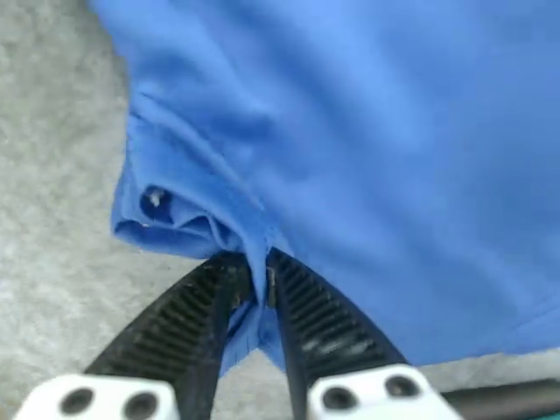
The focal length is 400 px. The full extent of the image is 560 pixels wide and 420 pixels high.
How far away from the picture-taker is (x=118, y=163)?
0.15 meters

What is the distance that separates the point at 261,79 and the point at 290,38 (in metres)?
0.02

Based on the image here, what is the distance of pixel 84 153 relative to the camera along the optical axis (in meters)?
0.15

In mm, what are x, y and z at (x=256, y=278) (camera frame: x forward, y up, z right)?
(123, -23, -6)

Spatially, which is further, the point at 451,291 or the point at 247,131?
the point at 451,291

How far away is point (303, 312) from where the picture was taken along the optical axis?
0.10 meters

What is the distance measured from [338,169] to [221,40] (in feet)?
0.19

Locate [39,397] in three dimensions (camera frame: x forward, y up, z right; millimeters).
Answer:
(71, -34, -42)

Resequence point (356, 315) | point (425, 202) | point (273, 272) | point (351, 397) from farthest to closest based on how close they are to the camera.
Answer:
point (425, 202), point (273, 272), point (356, 315), point (351, 397)

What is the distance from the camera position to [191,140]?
5.23 inches

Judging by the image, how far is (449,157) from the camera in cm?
14.3

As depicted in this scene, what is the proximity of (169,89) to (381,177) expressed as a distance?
0.08 m

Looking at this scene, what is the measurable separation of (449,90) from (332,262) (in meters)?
0.07

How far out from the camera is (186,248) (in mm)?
139

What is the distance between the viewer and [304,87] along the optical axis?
0.434 feet

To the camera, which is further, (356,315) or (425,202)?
(425,202)

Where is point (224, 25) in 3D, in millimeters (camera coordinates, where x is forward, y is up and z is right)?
(123, 56, -16)

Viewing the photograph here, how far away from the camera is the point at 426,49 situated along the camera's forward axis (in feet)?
0.42

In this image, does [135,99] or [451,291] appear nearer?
[135,99]

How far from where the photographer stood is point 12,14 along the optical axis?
0.416 feet

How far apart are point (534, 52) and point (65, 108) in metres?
0.16

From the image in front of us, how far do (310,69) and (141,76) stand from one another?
5.4 centimetres

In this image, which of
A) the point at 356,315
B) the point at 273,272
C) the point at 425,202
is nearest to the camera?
the point at 356,315
